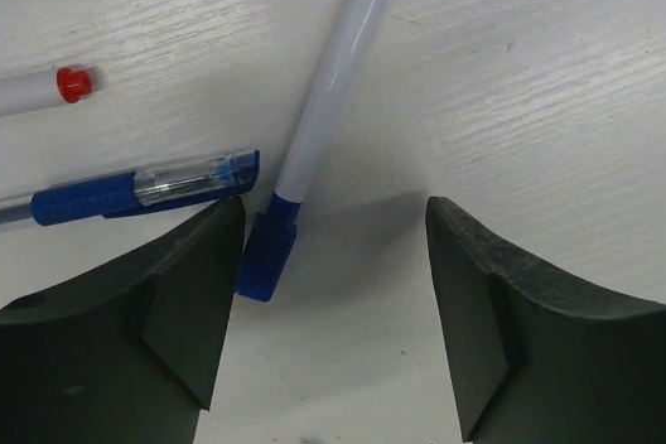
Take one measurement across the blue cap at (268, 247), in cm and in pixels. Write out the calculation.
True size ≈ 3.3 cm
Endpoints: (250, 298), (286, 200)
Size in pixels = √((286 − 250)² + (298 − 200)²) = 104 px
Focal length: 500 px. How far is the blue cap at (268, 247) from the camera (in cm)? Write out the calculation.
Depth = focal length × true size / size in pixels = 500 × 3.3 / 104 = 15.9 cm
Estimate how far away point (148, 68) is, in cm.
13.6
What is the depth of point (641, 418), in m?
0.044
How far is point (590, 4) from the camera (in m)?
0.141
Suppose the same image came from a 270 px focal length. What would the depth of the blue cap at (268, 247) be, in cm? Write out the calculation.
Depth = focal length × true size / size in pixels = 270 × 3.3 / 104 = 8.6 cm
